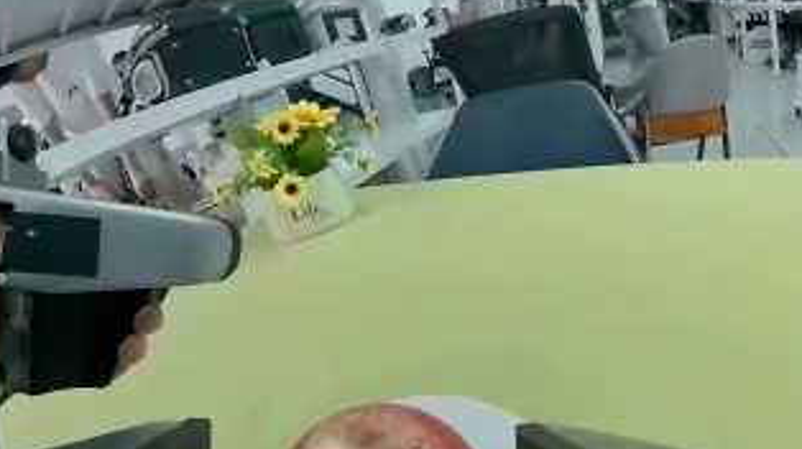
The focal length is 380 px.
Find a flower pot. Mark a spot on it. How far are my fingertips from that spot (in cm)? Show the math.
Where the fingertips would meet: pixel (325, 424), depth ≈ 10.7 cm
Flower pot: pixel (325, 205), depth ≈ 50.3 cm
Forward = object depth - fingertip depth = 50.3 - 10.7 = 39.6 cm
Right of the fingertips ≈ -2.4 cm
Down from the fingertips ≈ -10.3 cm
Straight-line distance = √(forward² + right² + down²) = √(39.6² + (-2.4)² + (-10.3)²) = 41.0 cm
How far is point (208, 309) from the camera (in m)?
0.43
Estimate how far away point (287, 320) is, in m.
0.35
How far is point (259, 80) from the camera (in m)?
0.96
